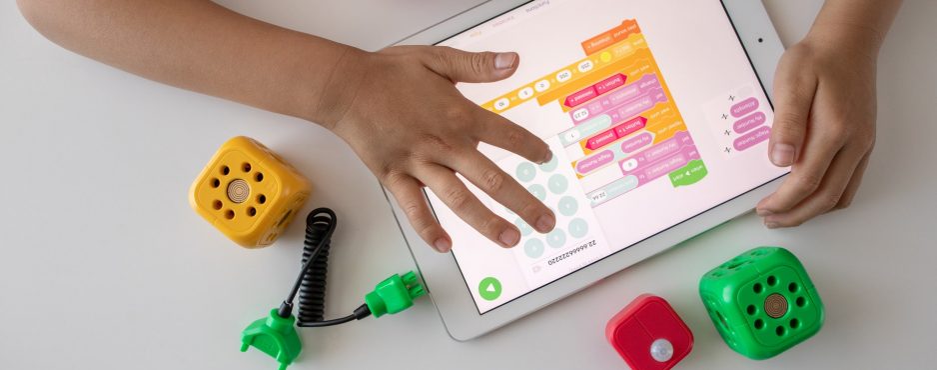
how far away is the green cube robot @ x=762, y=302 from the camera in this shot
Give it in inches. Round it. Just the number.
21
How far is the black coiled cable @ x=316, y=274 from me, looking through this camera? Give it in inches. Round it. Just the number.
22
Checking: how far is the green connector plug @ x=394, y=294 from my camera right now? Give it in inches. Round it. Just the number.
22
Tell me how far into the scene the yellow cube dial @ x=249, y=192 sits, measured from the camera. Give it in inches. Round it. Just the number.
22
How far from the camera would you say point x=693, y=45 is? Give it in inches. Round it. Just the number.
22
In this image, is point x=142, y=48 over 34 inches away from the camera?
No.
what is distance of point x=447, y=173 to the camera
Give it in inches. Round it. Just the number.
21
